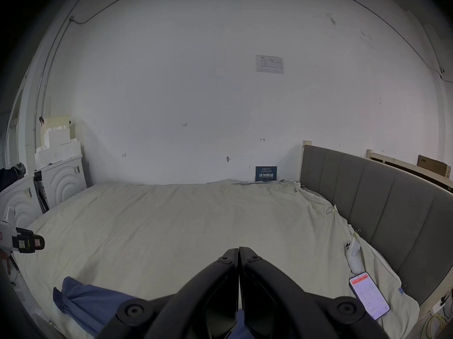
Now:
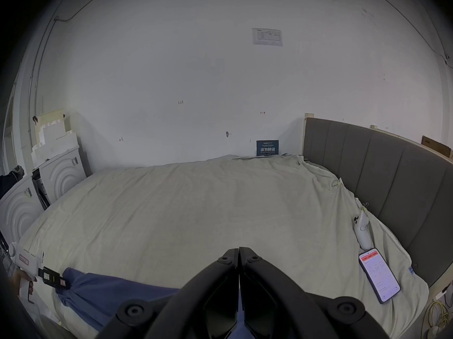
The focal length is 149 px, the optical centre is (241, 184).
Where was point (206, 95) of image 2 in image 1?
[210, 120]
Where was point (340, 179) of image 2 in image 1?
[334, 206]
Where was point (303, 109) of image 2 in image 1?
[301, 137]
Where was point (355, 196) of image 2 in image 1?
[348, 223]
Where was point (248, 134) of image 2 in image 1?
[248, 160]
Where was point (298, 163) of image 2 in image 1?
[295, 189]
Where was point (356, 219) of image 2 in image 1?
[348, 245]
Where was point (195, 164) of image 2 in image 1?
[195, 187]
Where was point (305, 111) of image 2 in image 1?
[303, 139]
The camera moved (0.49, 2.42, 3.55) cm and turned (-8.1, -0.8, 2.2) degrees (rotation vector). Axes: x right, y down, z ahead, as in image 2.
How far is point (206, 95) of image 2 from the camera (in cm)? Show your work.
In image 1: (210, 120)
Lens distortion: too large to triangulate
Depth by eye ≈ 93.9 cm
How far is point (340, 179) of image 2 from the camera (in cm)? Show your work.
In image 1: (334, 206)
Lens distortion: too large to triangulate
Depth by eye ≈ 60.5 cm
